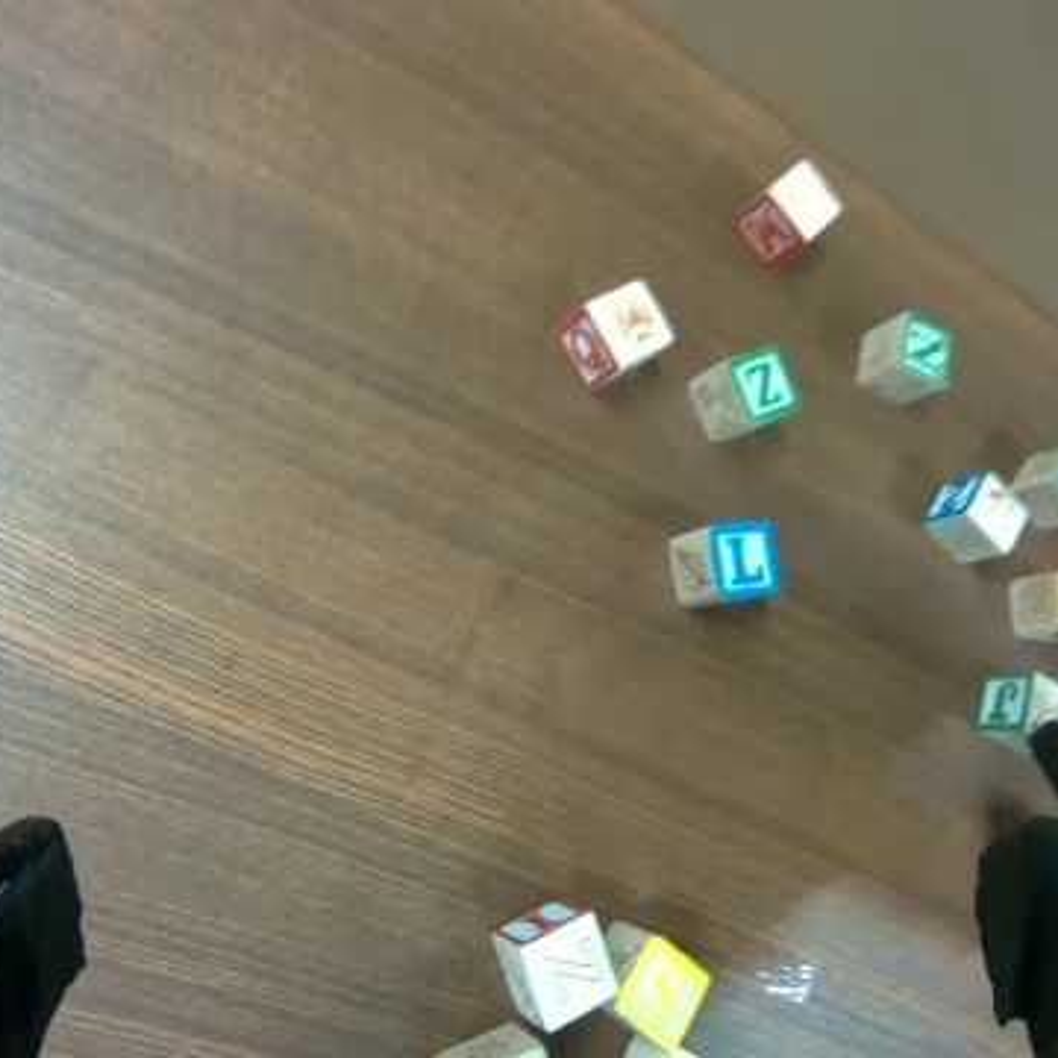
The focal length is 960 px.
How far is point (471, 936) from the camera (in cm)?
34.0
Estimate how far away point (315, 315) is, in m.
0.366
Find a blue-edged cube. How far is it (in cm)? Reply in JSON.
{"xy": [724, 556], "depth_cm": 38.2}
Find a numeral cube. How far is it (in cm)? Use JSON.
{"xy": [618, 327], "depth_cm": 38.5}
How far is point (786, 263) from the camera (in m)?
0.469
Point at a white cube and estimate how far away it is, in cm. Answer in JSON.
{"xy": [977, 515], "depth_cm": 44.5}
